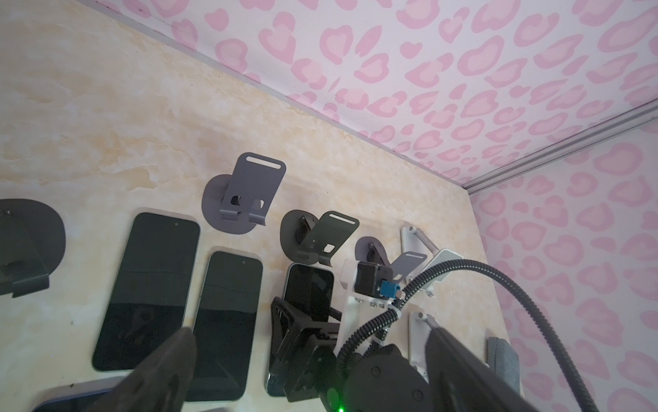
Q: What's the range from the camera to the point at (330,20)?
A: 392 millimetres
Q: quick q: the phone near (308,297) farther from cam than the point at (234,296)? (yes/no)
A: yes
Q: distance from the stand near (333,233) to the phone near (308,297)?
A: 93 millimetres
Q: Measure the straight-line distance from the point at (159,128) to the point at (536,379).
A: 956 millimetres
